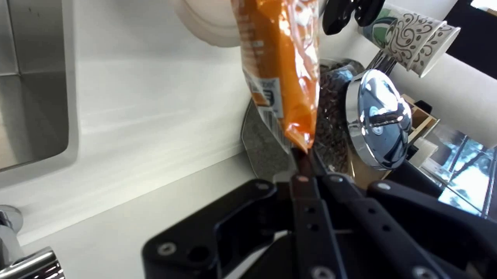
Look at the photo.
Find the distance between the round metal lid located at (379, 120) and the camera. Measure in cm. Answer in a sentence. The camera depth at the round metal lid located at (379, 120) is 34.1 centimetres.
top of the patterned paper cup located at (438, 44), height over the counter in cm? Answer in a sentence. Measured up from the counter, the highest point of the patterned paper cup located at (438, 44) is at 13.2 centimetres.
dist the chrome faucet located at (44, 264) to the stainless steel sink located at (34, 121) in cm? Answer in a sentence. A straight line from the chrome faucet located at (44, 264) to the stainless steel sink located at (34, 121) would be 15.0 centimetres long.
